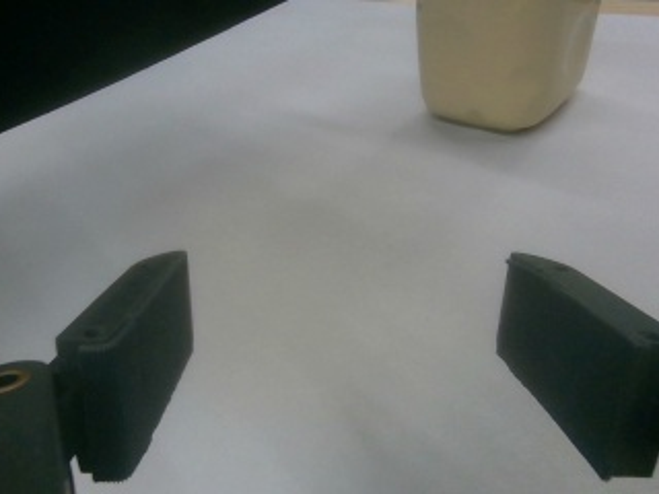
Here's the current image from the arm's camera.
Pixel (235, 468) appears at a camera distance of 15.8 cm.
Pixel (386, 50) lies at a distance from pixel (235, 468) of about 38.2 cm.
Straight-line distance, pixel (431, 437) to pixel (427, 326): 4.7 cm.
